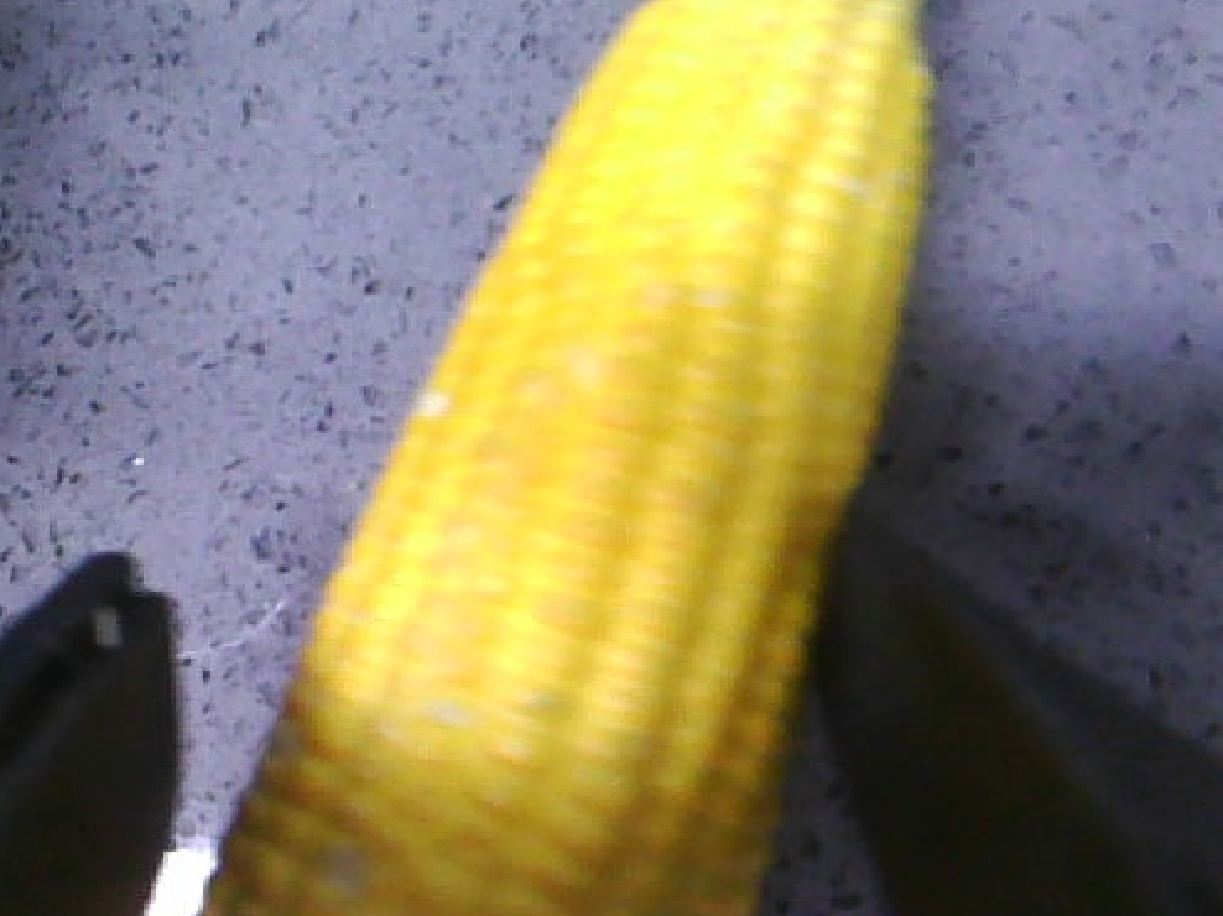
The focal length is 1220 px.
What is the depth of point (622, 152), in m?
0.133
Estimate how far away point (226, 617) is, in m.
0.166
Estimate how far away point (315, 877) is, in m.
0.109
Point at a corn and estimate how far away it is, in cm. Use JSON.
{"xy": [535, 721], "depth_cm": 10.7}
